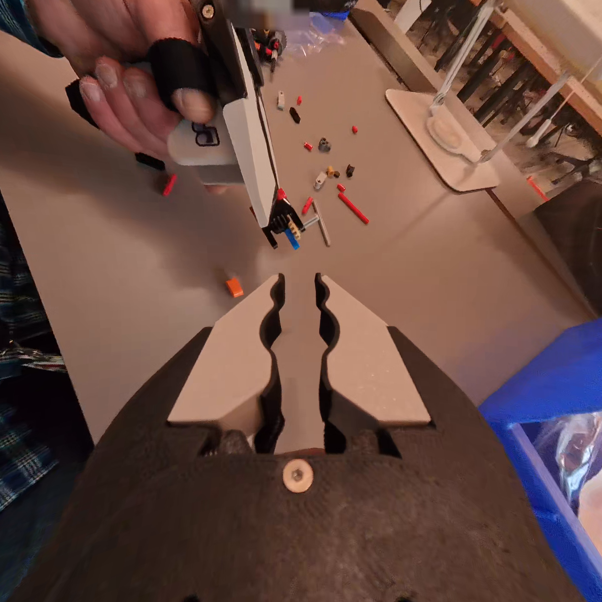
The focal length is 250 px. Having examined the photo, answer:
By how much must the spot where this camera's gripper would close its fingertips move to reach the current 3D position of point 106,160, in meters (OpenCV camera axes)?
(-0.163, -0.102, 0.058)

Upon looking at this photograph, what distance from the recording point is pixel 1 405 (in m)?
0.209

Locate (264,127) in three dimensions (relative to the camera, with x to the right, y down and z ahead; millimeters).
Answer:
(-25, -119, 172)

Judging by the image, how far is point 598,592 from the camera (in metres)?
0.162

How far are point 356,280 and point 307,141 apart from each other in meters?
0.193

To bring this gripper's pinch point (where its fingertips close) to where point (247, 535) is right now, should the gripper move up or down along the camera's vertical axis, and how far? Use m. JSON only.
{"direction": "down", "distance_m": 0.054}

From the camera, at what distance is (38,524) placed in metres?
0.195

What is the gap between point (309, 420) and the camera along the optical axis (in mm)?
188

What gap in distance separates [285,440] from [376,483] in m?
0.145

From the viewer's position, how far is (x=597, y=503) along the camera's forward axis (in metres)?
0.193

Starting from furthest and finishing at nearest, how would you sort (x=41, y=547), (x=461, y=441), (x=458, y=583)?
1. (x=41, y=547)
2. (x=461, y=441)
3. (x=458, y=583)

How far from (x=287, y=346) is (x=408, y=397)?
141 millimetres

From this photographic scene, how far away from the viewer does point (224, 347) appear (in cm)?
8.4

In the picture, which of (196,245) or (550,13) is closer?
(196,245)

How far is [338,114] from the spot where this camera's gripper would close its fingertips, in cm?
33.3

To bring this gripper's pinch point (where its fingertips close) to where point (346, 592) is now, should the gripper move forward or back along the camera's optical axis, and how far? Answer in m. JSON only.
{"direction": "back", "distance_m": 0.116}

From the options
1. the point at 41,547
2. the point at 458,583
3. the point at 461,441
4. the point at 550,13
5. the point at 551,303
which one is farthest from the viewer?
the point at 551,303

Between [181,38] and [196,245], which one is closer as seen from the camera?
[181,38]

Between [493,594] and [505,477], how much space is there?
23mm

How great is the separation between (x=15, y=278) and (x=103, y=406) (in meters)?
0.154

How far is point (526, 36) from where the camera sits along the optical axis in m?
1.211

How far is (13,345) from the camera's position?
0.628 ft

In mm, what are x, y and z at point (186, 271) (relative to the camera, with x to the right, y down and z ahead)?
(-90, -23, 199)

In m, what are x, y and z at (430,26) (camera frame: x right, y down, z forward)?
(1.388, -2.944, 2.711)

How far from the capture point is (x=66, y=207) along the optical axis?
18.6cm

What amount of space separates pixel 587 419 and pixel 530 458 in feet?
0.149

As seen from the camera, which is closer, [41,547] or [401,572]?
[401,572]
